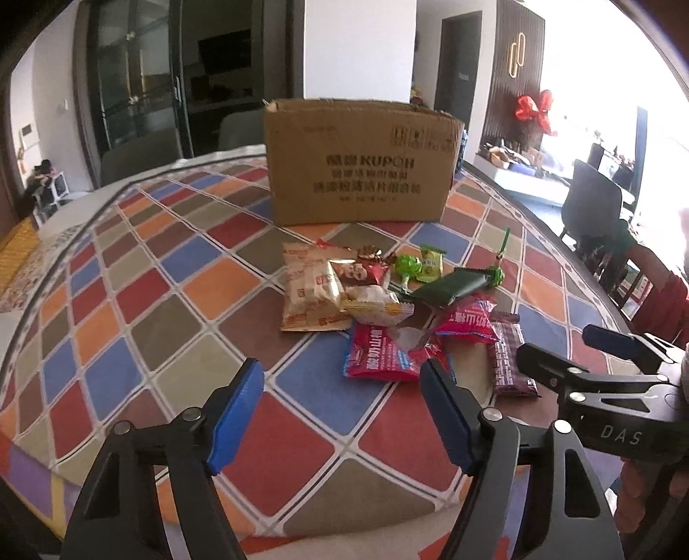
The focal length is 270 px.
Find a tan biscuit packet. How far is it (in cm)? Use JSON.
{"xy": [314, 292], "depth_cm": 20.8}
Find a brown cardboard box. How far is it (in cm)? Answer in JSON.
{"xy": [343, 160], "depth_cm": 26.8}
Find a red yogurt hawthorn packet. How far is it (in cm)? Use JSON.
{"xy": [467, 319], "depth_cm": 19.2}
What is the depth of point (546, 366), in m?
0.10
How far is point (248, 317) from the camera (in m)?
0.22
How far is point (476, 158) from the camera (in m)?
2.09
